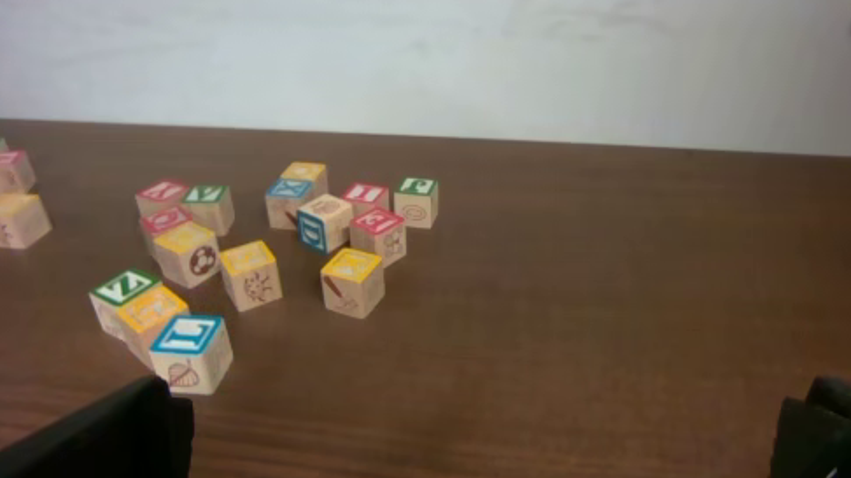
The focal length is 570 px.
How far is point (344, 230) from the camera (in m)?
0.436
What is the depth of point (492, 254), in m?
0.433
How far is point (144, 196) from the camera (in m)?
0.443
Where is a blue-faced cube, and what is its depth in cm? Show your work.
Pixel: (191, 349)
Edge pixels: (151, 355), (232, 355)
Size in pixels = 232 - 151 = 81 px
Physical size ≈ 4.2 cm
Distance from the camera = focal length * physical size / size in pixels = 570 * 4.2 / 81 = 29.6 cm
